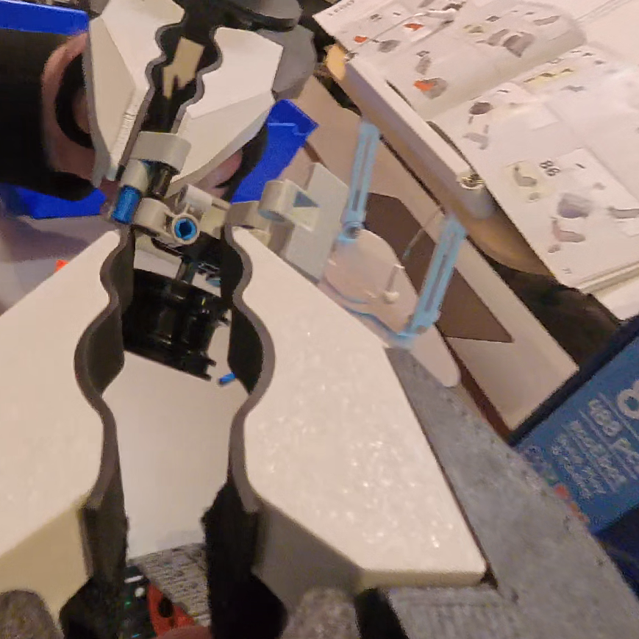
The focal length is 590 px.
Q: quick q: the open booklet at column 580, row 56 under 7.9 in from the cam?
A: No.
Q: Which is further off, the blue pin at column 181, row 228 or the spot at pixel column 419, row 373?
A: The blue pin at column 181, row 228, by depth.
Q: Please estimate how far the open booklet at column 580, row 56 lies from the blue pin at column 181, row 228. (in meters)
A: About 0.412 m, straight-line.
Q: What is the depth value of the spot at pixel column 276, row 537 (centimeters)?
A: It's roughly 7.2 cm from the lens.
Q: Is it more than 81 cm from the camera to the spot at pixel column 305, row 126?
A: No.
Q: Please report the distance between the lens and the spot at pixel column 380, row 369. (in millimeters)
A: It's roughly 96 mm from the lens.
